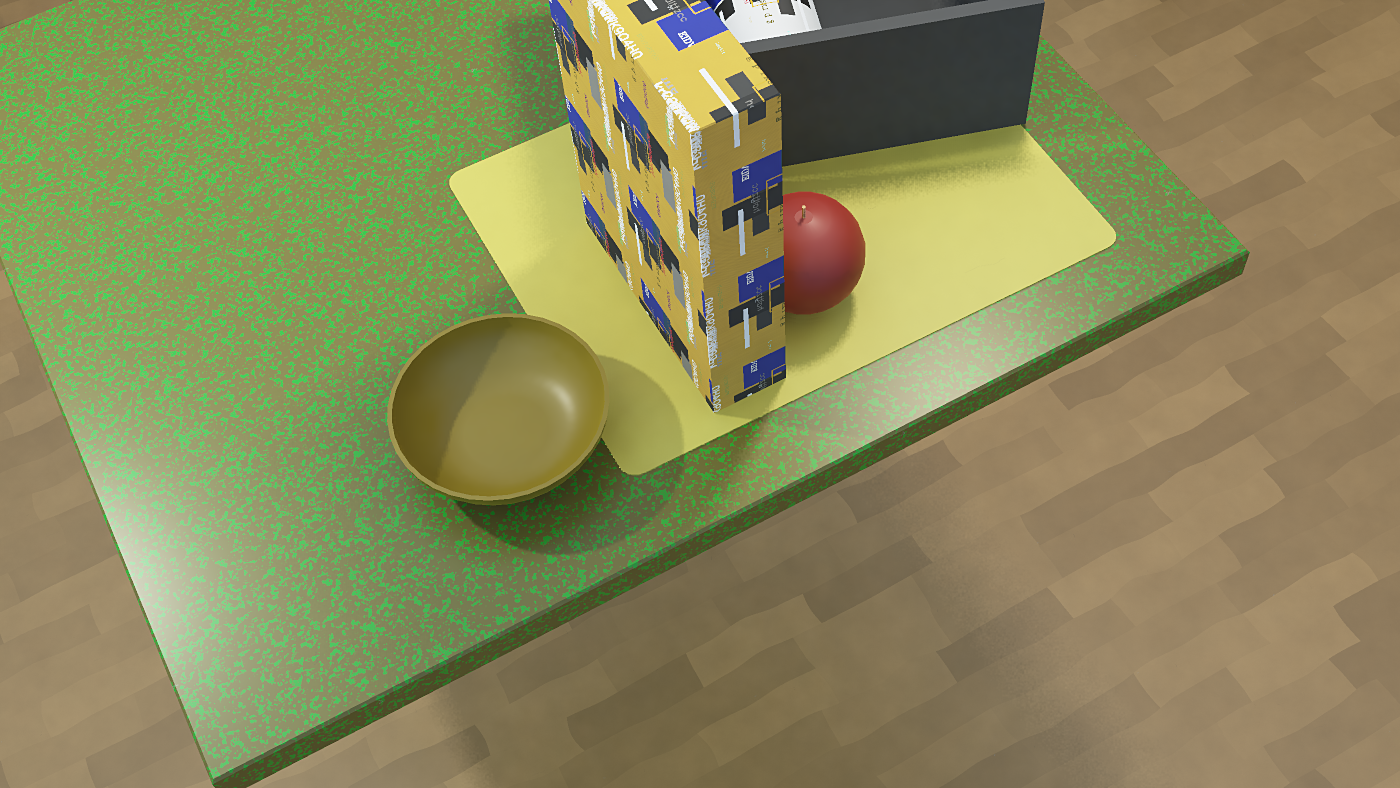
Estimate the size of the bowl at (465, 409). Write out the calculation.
Real span ≈ 14.2 cm
Edge pixels: (388, 409), (607, 409)
Span in pixels = 607 − 388 = 219 px
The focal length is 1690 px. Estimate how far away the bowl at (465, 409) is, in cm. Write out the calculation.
Distance = focal length × real span ÷ span in pixels = 1690 × 14.2 ÷ 219 = 109.6 cm
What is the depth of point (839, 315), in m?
1.16
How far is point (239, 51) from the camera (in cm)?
133.1
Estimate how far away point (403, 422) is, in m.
1.10
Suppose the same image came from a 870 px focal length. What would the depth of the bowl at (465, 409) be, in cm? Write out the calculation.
Distance = focal length × real span ÷ span in pixels = 870 × 14.2 ÷ 219 = 56.4 cm
